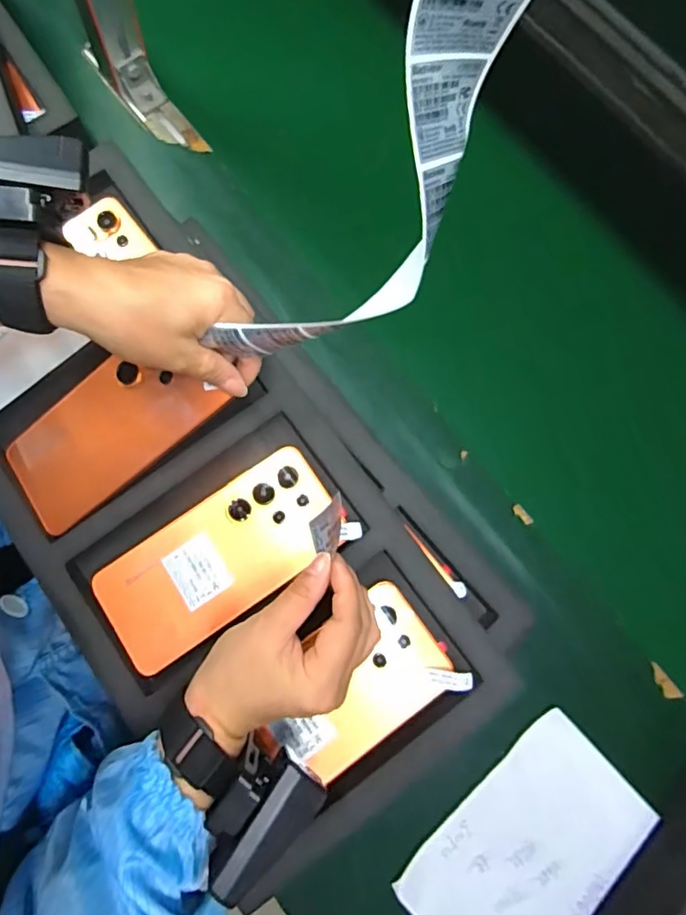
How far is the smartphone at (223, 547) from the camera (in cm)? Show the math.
Edges: (114, 631), (325, 489)
Physical span parallel to the image plane ≈ 17.5 cm
Span in pixels = sqrt((325 - 114)^2 + (631 - 489)^2) = 254 px
Focal length ≈ 530 px
Distance = focal length * physical span / span in pixels = 530 * 17.5 / 254 = 36.5 cm
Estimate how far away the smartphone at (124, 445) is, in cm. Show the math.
Edges: (45, 531), (215, 389)
Physical span parallel to the image plane ≈ 15.2 cm
Span in pixels = sqrt((215 - 45)^2 + (531 - 389)^2) = 222 px
Distance = focal length * physical span / span in pixels = 530 * 15.2 / 222 = 36.3 cm
